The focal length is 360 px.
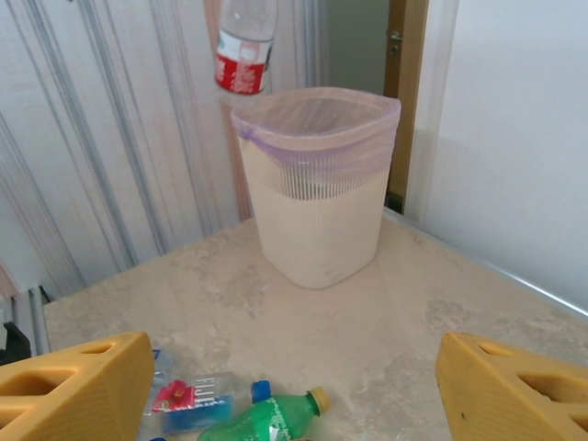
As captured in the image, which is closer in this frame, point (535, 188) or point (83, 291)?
point (535, 188)

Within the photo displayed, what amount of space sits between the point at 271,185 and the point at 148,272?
35.1cm

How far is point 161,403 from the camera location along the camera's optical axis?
43.9cm

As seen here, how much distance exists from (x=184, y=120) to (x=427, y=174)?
22.20 inches

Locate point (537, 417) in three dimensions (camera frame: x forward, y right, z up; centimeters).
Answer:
(5.7, 3.9, -3.2)

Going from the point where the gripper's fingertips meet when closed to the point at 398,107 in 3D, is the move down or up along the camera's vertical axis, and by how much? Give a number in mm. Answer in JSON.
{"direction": "up", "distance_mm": 208}

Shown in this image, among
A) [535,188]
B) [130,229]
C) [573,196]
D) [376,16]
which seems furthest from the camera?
[376,16]

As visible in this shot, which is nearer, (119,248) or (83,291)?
(83,291)

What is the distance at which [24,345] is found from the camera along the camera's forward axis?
45.1 cm

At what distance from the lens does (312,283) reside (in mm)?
659

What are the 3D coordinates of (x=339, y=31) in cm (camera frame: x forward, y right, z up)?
(237.7, 31.5, 123.3)

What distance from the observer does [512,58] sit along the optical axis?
0.610 m

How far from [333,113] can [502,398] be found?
70.3 cm

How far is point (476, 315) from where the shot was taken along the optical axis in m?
0.594

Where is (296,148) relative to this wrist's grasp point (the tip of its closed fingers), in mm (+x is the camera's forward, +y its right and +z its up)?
(405, 5, 130)

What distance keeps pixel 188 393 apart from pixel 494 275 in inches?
22.24

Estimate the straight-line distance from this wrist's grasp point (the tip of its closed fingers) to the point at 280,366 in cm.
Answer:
48.3

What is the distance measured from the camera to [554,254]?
2.178 feet

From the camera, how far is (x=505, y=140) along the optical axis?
0.666 meters

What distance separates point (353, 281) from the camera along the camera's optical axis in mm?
681

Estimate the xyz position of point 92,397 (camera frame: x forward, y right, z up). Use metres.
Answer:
(0.069, -0.038, -0.034)

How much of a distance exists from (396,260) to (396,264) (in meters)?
0.013

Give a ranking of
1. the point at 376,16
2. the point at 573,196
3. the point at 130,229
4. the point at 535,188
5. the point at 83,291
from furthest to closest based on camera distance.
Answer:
the point at 376,16, the point at 130,229, the point at 83,291, the point at 535,188, the point at 573,196

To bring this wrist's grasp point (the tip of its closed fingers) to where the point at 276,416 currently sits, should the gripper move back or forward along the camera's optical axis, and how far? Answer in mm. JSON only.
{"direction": "forward", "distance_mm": 321}

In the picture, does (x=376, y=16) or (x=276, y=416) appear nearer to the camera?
(x=276, y=416)

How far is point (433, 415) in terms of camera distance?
0.462 meters

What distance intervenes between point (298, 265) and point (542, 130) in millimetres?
477
